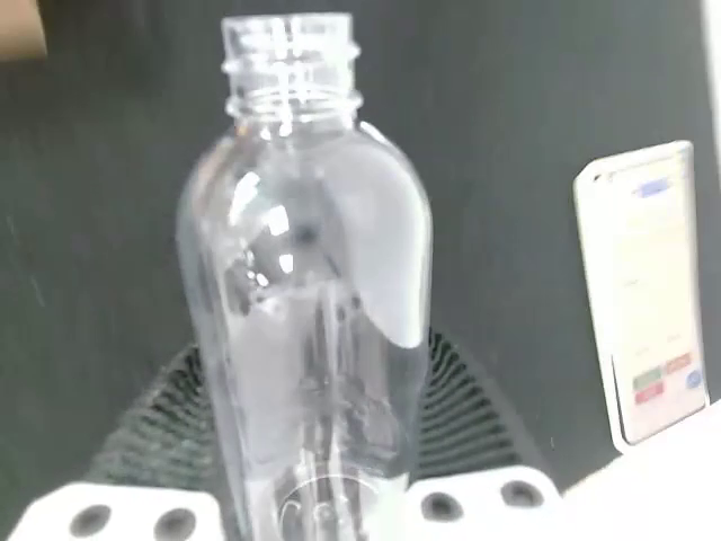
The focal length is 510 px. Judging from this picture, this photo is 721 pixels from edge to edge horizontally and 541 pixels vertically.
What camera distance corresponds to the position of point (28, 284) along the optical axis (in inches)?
7.11

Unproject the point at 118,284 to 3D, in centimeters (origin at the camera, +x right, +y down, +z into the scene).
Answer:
(-8.7, 0.8, 19.1)

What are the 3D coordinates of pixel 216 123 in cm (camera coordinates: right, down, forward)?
(-5.4, -5.6, 20.4)

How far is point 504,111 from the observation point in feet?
0.858

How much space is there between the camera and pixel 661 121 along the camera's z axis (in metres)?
0.295

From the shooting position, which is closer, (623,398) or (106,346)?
(106,346)

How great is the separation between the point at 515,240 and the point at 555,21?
11.9 centimetres

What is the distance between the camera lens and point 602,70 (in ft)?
0.925

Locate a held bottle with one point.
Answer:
(310, 247)

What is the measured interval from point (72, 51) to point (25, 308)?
0.307 ft

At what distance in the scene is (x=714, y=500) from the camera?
0.312 metres

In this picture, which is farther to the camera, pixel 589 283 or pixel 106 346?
pixel 589 283

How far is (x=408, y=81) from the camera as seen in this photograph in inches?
9.46

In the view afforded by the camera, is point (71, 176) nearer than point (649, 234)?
Yes

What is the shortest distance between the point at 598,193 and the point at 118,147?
0.242m

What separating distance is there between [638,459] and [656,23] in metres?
0.248

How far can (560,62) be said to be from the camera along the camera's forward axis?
0.899 feet

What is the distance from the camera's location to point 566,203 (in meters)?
0.275
